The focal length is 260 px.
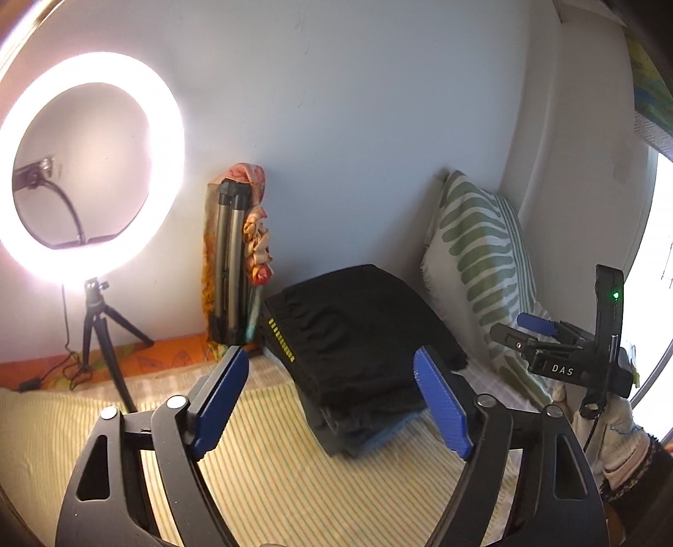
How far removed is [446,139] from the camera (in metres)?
0.534

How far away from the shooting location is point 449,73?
0.417m

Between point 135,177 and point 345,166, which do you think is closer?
point 135,177

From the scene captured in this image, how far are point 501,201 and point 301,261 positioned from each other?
2.500ft

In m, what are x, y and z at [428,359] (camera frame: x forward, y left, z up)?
(0.098, -0.040, -0.033)

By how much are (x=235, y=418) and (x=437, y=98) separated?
0.727 metres

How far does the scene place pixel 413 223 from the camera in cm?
62.6

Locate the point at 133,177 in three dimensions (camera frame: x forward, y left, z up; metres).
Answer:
(0.221, 0.235, 0.120)

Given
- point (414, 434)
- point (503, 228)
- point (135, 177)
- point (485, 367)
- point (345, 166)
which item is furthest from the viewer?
point (503, 228)

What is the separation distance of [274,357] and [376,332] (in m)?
0.178

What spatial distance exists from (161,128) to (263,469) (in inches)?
15.61

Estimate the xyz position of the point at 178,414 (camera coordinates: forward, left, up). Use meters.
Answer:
(0.061, 0.047, -0.042)

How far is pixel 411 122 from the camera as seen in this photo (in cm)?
44.8

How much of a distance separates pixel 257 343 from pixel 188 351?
12.6 cm

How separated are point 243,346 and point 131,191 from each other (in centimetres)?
29.5

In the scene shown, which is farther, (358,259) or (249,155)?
(358,259)

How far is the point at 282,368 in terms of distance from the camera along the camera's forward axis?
15.70 inches

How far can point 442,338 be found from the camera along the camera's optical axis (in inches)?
13.28

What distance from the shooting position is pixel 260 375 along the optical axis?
0.386 metres

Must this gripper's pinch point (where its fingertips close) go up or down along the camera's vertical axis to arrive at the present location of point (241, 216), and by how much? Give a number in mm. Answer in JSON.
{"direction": "up", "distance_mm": 116}

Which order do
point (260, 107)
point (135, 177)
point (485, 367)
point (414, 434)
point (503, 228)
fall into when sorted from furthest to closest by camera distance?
point (503, 228)
point (485, 367)
point (414, 434)
point (260, 107)
point (135, 177)

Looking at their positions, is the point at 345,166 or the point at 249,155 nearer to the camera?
the point at 249,155

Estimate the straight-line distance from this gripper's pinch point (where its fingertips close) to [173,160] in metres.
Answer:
0.233

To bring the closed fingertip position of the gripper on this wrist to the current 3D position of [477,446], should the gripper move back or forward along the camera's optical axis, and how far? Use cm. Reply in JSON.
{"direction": "back", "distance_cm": 8.0}

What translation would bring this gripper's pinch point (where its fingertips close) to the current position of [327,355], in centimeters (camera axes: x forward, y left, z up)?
(17.8, 0.4, -6.0)

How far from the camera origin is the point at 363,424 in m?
0.274

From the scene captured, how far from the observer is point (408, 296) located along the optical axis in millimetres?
396
